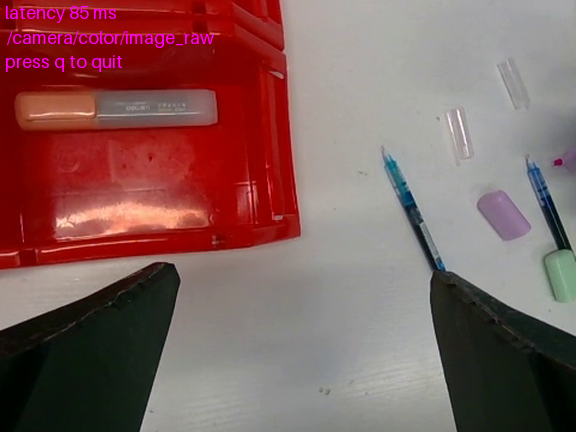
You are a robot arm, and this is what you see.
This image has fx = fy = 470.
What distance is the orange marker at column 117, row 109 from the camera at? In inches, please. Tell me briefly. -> Approximately 11.6 inches.
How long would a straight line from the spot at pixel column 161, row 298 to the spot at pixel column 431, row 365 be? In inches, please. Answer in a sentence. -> The distance is about 10.8 inches.
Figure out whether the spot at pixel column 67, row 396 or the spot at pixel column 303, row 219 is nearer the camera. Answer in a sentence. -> That would be the spot at pixel column 67, row 396.
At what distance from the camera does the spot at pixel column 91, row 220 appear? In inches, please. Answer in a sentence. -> That's 12.0 inches.
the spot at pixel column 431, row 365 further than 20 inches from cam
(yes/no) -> no
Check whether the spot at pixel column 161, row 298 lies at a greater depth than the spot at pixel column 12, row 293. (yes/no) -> no
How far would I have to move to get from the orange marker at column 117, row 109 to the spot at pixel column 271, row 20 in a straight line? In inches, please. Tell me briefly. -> Estimated: 4.2 inches.
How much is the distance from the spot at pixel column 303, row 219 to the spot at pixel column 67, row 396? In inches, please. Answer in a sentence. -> The distance is about 9.9 inches.
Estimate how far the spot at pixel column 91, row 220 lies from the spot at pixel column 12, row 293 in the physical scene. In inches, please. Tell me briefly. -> About 2.5 inches.
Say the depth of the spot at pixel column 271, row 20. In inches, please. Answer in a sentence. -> That's 11.3 inches.
